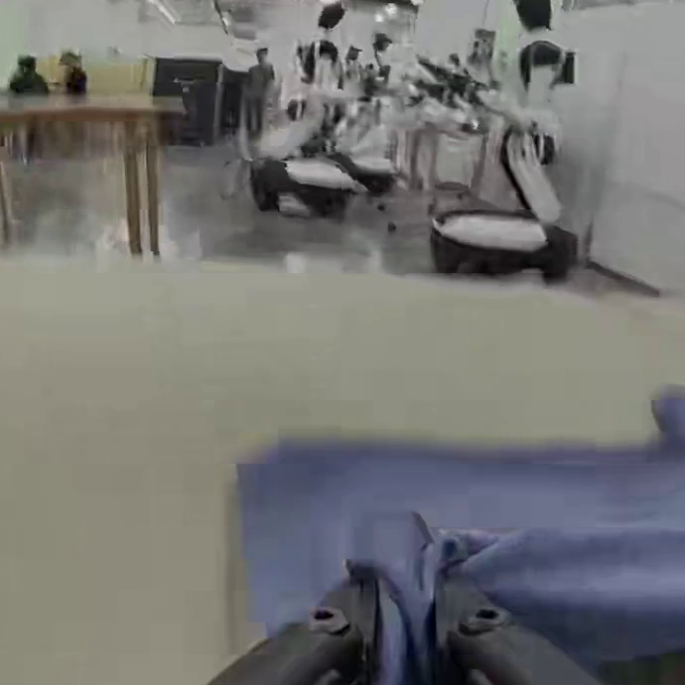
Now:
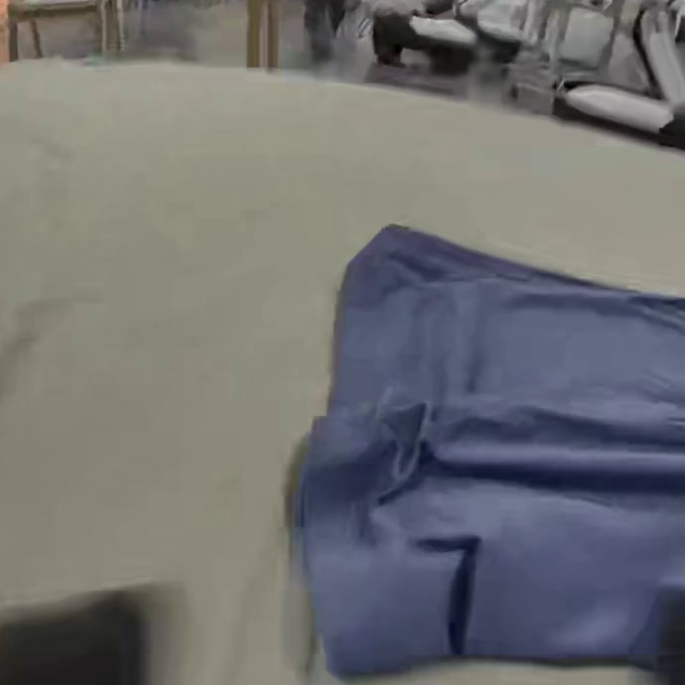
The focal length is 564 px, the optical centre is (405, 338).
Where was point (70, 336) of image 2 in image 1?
[3, 600]
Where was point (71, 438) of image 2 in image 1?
out of view
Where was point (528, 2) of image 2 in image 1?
[398, 134]
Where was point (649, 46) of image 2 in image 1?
[517, 170]
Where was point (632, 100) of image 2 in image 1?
[506, 224]
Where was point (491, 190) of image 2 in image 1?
[373, 380]
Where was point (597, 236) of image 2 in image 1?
[477, 414]
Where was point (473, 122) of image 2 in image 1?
[354, 301]
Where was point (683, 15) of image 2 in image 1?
[546, 136]
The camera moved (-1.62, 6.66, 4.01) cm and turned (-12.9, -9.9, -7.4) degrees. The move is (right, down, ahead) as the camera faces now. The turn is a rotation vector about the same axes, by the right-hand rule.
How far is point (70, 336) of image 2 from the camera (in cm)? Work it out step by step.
Same point in image 1: (3, 600)
Lens distortion: too large to triangulate
Estimated depth ≈ 29.6 cm
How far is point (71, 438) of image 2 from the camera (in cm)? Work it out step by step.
Same point in image 1: out of view, so can't triangulate
Estimated depth ≈ 23.8 cm
